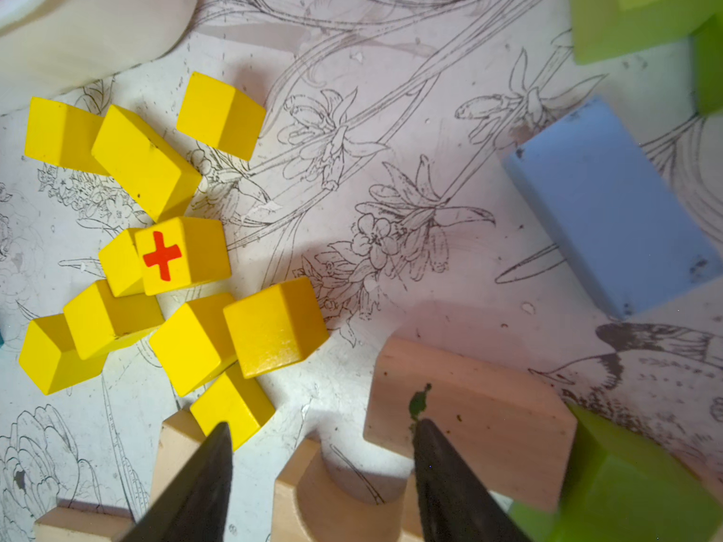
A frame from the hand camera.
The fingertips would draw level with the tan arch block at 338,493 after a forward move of 1 inch.
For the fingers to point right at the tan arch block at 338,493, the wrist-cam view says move down.
